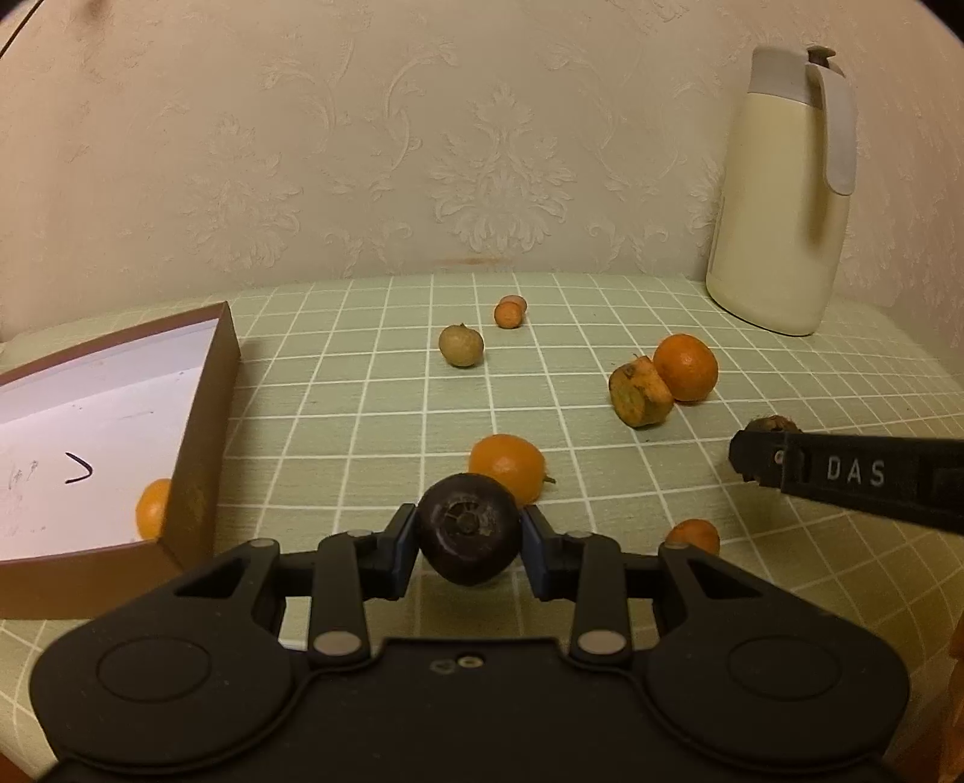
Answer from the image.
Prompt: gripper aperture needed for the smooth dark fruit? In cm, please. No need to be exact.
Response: 3cm

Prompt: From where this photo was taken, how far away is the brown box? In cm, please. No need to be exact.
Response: 18cm

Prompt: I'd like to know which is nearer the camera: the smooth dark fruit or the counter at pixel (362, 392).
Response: The smooth dark fruit

